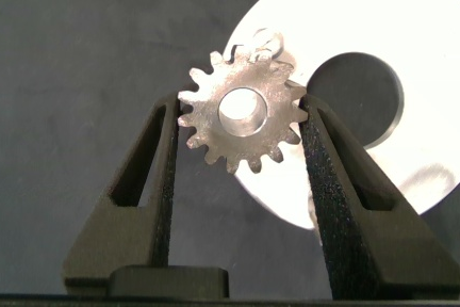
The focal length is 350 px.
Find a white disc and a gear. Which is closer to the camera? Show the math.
White disc: pixel (366, 6), depth ≈ 16.4 cm
Gear: pixel (242, 136), depth ≈ 11.2 cm
Depths: 11.2 < 16.4
Closer: gear
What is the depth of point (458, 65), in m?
0.165
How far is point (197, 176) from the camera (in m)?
0.187
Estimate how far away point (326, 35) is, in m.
0.167
